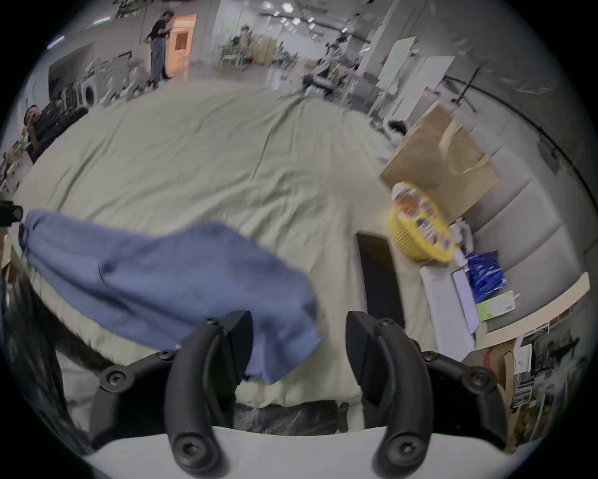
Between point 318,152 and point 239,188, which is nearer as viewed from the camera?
point 239,188

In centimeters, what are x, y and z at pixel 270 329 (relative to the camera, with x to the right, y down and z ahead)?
(-3.0, 9.4, 17.1)

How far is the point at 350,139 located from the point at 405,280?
472 millimetres

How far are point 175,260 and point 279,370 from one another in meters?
0.172

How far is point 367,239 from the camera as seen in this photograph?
28.1cm

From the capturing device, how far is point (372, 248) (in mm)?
274

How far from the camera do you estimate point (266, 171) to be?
12.00 inches

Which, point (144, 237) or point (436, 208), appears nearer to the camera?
point (144, 237)

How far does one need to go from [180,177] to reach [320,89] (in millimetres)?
3539

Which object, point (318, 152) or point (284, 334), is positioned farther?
point (318, 152)

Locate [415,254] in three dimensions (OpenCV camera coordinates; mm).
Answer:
(218, 27, 284)

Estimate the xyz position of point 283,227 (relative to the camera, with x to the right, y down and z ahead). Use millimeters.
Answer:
(-23, -17, 252)

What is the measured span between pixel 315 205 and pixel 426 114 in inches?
12.42

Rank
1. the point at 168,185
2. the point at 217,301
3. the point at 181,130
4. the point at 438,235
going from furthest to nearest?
1. the point at 181,130
2. the point at 438,235
3. the point at 168,185
4. the point at 217,301

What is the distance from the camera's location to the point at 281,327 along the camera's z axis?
17.4cm

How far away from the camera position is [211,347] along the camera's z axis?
62 millimetres

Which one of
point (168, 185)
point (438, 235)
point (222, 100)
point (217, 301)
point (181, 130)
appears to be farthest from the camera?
point (222, 100)

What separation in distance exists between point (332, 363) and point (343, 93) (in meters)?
4.832

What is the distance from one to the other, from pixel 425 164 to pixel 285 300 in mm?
402

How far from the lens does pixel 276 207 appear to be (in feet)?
0.877

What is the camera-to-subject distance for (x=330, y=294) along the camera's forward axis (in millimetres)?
219

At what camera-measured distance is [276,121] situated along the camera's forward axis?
438mm

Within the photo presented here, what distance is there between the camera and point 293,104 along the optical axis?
57.4 cm
